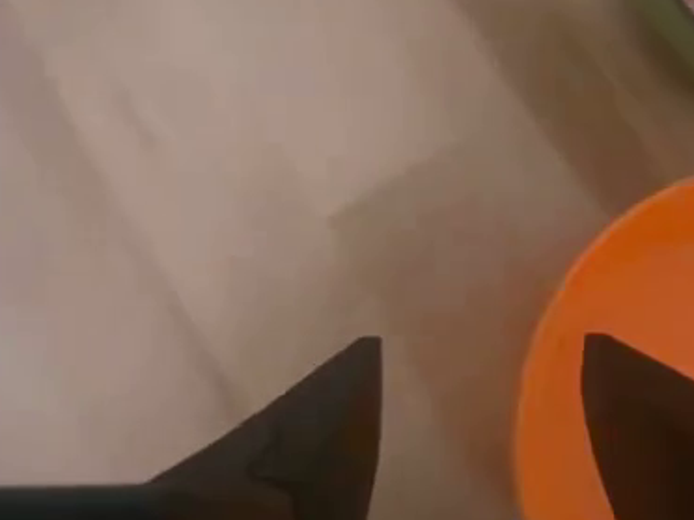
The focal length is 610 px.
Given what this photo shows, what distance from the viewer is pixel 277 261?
181 millimetres

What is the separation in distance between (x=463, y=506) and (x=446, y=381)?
1.43 inches

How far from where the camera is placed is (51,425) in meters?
0.182

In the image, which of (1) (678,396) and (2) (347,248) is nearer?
(1) (678,396)

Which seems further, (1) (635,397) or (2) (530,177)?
(2) (530,177)

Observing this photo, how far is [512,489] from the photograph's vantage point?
0.563 ft

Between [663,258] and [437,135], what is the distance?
3.00 inches

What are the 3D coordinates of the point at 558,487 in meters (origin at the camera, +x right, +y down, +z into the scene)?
(0.058, 0.063, 0.161)

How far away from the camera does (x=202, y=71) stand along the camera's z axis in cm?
18.6

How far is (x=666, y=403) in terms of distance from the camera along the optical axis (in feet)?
0.241

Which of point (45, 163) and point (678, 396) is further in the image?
point (45, 163)

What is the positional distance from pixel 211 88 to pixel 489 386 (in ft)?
0.393

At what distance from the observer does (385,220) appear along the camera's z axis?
179 millimetres

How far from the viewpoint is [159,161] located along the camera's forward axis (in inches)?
7.27

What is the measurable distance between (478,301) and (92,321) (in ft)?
0.363

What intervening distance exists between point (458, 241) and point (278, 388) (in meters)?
0.067

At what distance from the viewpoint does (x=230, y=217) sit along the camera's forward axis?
182mm

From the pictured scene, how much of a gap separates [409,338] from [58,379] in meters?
0.099

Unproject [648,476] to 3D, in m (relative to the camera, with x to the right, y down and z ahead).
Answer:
(0.040, 0.029, 0.076)

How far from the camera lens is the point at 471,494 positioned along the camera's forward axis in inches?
6.78

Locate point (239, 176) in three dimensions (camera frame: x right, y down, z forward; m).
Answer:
(-0.031, -0.024, 0.183)
